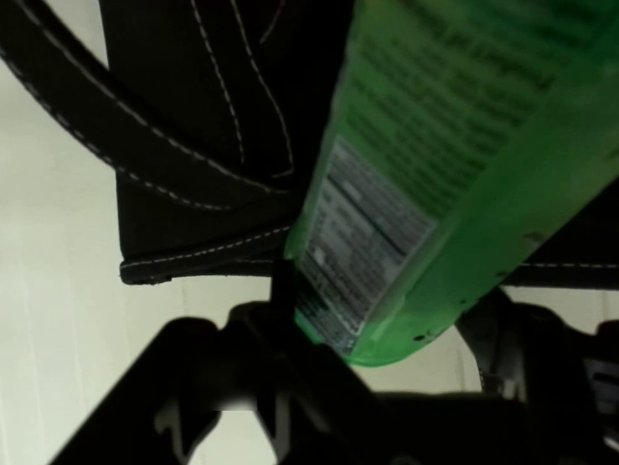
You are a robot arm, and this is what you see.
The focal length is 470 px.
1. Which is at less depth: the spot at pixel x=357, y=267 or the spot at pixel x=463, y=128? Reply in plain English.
The spot at pixel x=463, y=128, I think.
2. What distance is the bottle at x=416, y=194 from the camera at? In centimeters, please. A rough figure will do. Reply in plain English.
Looks like 9 cm.
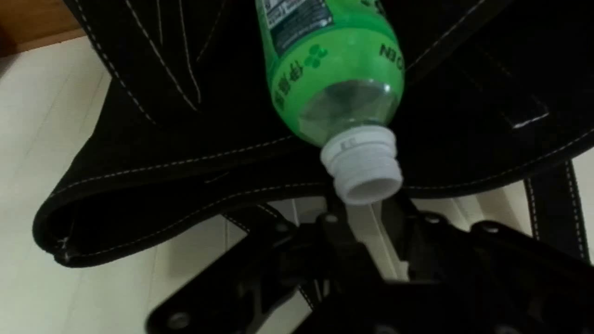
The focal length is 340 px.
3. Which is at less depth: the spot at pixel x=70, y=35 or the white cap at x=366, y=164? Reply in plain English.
The white cap at x=366, y=164, I think.
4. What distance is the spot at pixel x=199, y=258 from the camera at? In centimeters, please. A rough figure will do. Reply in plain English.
Looks like 37 cm.
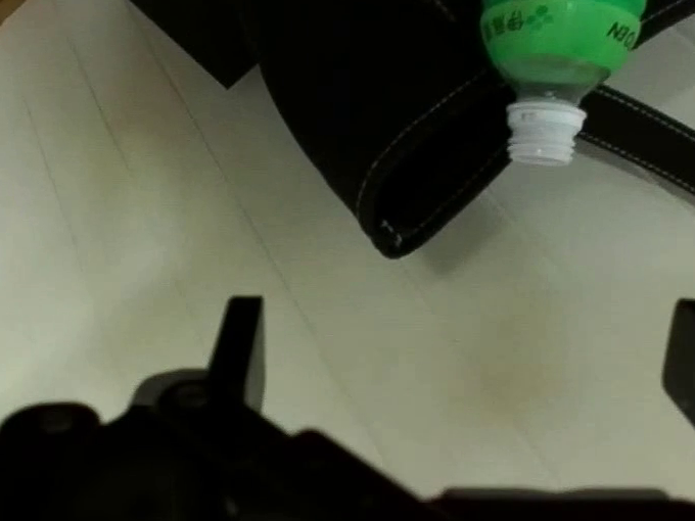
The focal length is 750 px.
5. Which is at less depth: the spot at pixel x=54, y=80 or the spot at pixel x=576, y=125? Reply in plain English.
The spot at pixel x=576, y=125, I think.
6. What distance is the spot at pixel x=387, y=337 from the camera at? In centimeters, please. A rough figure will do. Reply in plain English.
Looks like 53 cm.
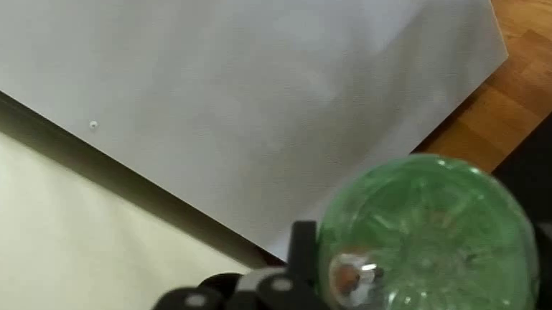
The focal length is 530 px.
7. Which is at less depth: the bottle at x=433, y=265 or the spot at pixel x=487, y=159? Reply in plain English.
The bottle at x=433, y=265, I think.
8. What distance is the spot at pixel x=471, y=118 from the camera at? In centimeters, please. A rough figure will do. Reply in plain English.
Looks like 125 cm.
